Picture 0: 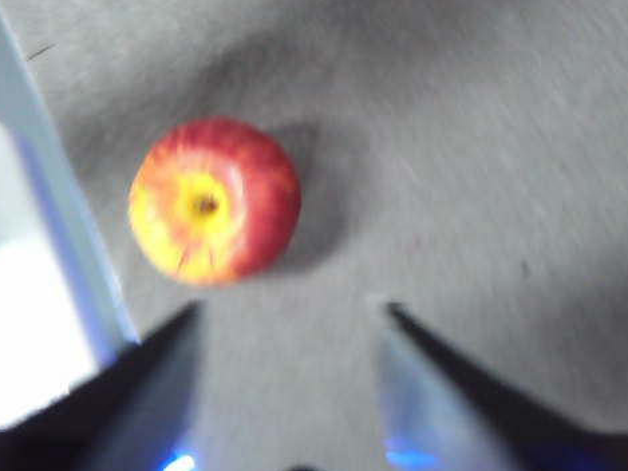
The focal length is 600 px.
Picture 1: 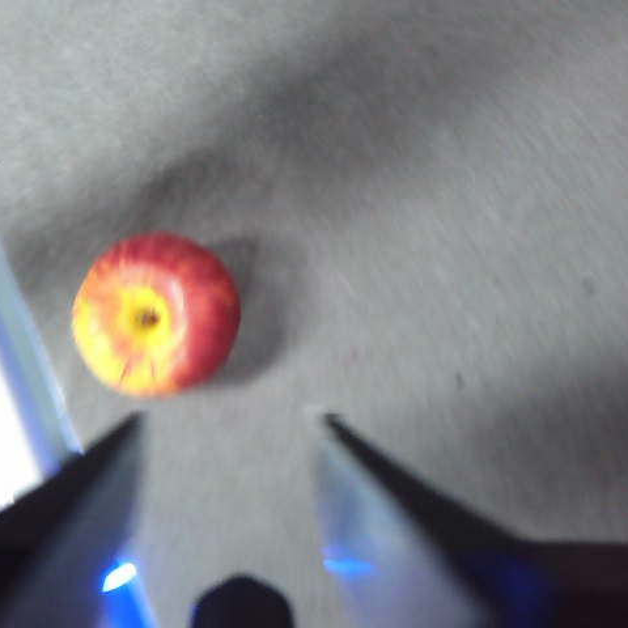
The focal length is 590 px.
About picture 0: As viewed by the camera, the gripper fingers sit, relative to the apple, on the right.
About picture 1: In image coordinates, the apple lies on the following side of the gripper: left.
